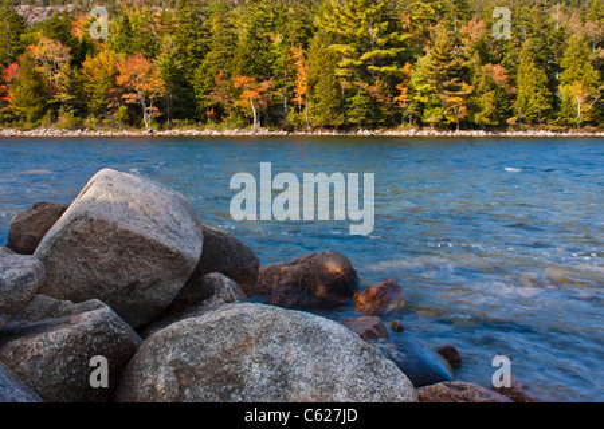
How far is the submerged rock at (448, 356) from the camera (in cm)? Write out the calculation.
Opposite edges: (438, 346), (458, 367)
True size ≈ 30.4 cm
Size in the image = √((458 - 438)² + (367 - 346)²) = 29 px
Focal length ≈ 500 px
Distance = focal length × true size / size in the image = 500 × 30.4 / 29 = 524.1 cm
